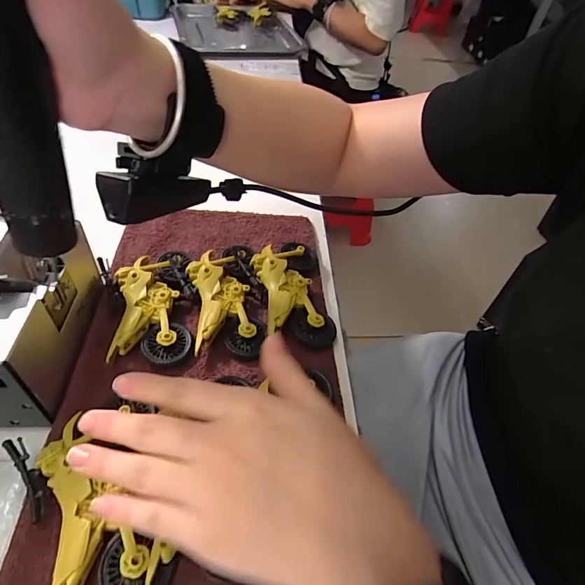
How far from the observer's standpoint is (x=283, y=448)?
17.1 centimetres

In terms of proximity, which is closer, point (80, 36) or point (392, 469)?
point (80, 36)

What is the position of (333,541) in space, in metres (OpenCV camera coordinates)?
(0.016, 0.095, 0.149)

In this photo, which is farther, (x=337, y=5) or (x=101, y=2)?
(x=337, y=5)

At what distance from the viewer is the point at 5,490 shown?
0.234m

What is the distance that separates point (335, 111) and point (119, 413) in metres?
0.282

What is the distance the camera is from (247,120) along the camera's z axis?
10.23 inches

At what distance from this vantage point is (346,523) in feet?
0.500

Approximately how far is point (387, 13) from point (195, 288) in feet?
3.313

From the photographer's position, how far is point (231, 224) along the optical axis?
16.48 inches

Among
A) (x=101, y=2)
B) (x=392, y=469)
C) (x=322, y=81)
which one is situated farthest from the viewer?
(x=322, y=81)

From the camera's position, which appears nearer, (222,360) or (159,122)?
(159,122)

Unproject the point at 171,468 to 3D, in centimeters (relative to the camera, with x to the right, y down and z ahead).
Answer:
(-5.5, 7.9, 17.6)

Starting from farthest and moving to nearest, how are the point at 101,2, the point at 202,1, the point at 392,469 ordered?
the point at 202,1 > the point at 392,469 > the point at 101,2

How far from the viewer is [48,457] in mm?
226

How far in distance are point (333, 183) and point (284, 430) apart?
0.776 feet

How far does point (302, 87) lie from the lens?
1.011 ft

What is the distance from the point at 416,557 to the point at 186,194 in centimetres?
23.5

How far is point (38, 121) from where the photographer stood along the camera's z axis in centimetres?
18.0

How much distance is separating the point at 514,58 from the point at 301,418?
25.6cm

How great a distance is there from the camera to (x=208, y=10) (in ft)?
3.208

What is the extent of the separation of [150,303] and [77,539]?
165 mm

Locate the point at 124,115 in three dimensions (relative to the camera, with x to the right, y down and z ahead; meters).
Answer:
(-0.084, -0.089, 0.196)
